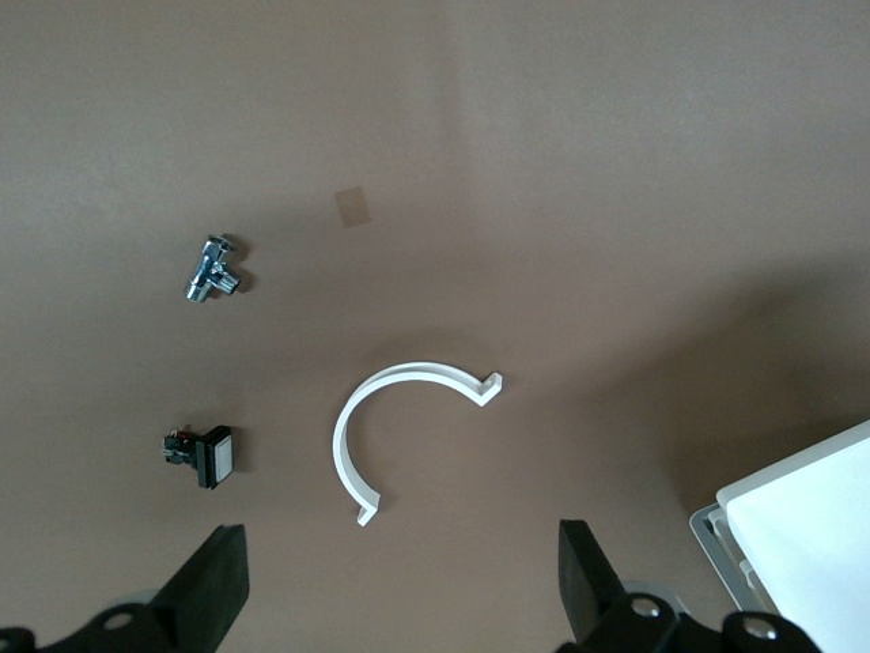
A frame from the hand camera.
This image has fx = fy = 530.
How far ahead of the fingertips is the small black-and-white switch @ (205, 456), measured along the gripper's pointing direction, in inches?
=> The small black-and-white switch @ (205, 456) is 12.0 in ahead.
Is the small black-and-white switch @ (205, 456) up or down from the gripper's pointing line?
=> In the tool frame, pointing straight at the small black-and-white switch @ (205, 456) requires the gripper to move down.
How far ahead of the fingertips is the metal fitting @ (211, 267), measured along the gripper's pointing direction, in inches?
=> The metal fitting @ (211, 267) is 11.1 in ahead.
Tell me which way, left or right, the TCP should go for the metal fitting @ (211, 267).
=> left
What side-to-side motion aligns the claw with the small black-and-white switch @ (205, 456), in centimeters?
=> Roughly 20.2 cm left.
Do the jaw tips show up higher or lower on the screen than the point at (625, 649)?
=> In the image, the jaw tips appear higher than the point at (625, 649).
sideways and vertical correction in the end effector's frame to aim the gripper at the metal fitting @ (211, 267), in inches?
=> To center the metal fitting @ (211, 267) on the tool axis, the gripper moves 7.1 in left and 3.6 in up.
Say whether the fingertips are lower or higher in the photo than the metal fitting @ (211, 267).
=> The fingertips are lower in the photo.
